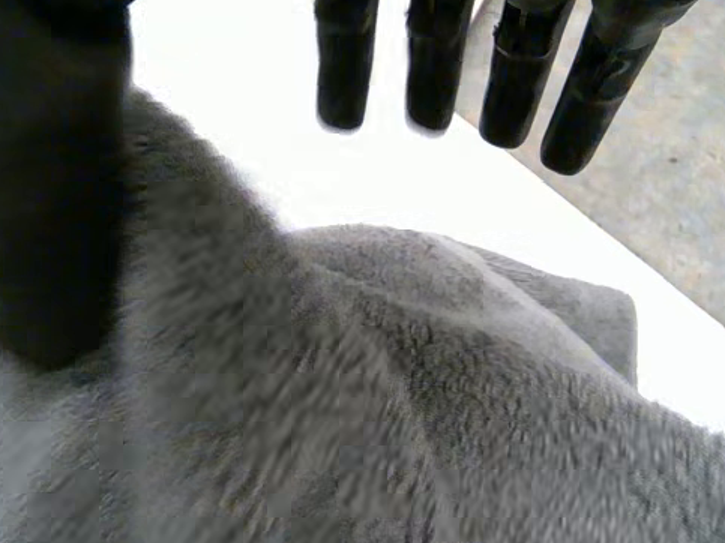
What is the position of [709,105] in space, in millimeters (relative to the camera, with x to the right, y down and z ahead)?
(348, -166, 615)

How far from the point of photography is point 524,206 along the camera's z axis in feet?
2.113

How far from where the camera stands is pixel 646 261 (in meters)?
0.649

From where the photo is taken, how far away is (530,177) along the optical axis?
734mm

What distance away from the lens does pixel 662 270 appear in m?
0.635

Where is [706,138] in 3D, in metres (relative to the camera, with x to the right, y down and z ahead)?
(0.346, -0.133, 0.615)

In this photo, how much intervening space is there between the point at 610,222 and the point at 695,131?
12.3 cm

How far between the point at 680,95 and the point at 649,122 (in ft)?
0.125

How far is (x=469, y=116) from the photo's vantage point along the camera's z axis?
852mm

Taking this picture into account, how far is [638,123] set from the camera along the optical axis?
66.8 centimetres

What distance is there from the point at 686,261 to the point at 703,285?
0.096 ft

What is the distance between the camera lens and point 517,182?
69.8cm

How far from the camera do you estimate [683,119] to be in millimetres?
633

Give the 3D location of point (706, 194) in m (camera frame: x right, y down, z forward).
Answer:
(0.345, -0.077, 0.611)

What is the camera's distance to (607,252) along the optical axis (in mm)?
624
